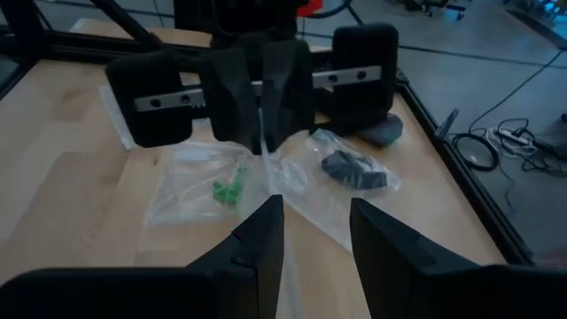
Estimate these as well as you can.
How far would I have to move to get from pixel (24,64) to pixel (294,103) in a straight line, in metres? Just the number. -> 0.566
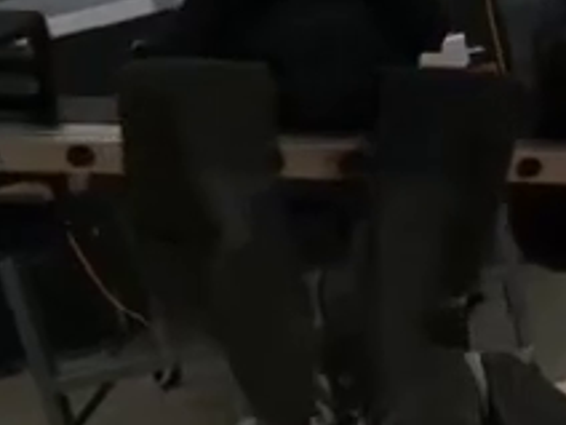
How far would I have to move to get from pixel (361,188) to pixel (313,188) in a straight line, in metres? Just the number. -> 0.011
